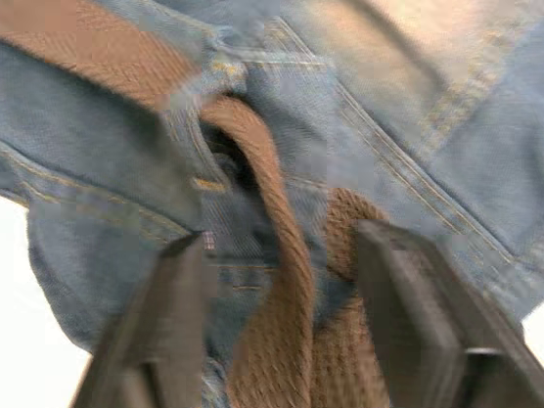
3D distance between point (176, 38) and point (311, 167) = 6.7 centimetres
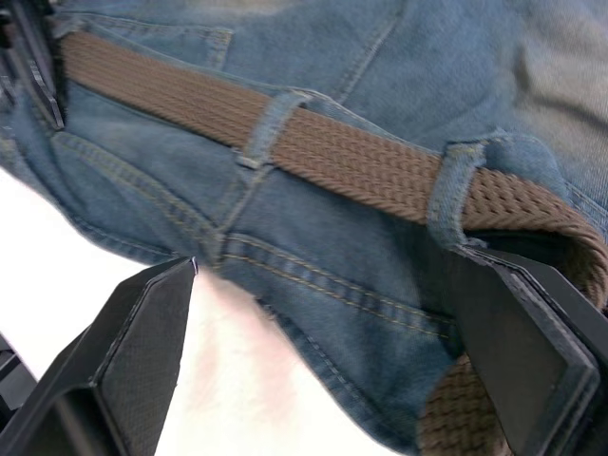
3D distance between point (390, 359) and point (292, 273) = 4.2 centimetres
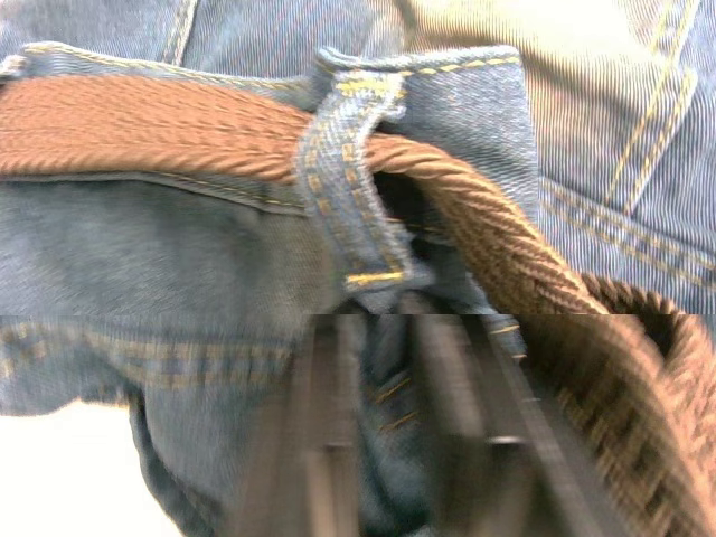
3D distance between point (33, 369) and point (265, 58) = 11.5 centimetres
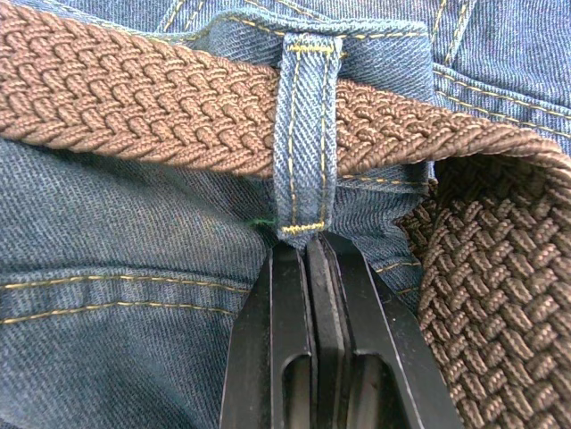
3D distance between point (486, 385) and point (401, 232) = 4.4 centimetres
